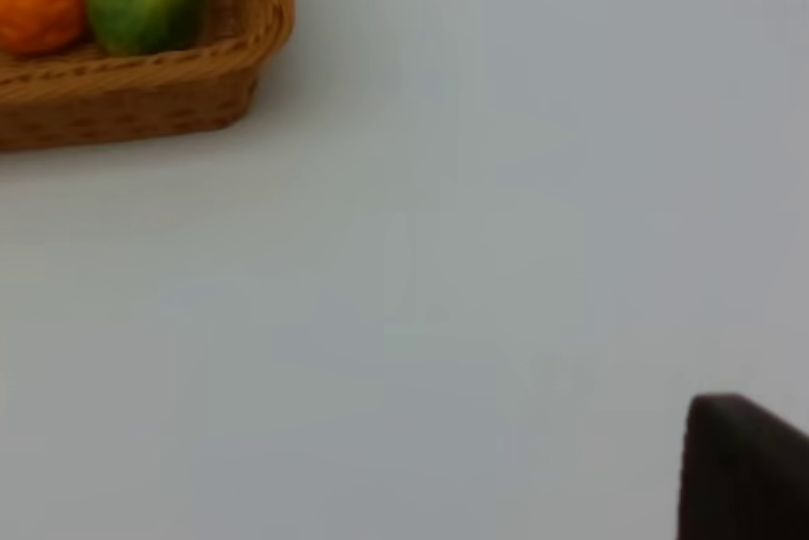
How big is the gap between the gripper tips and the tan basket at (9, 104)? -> Approximately 412 mm
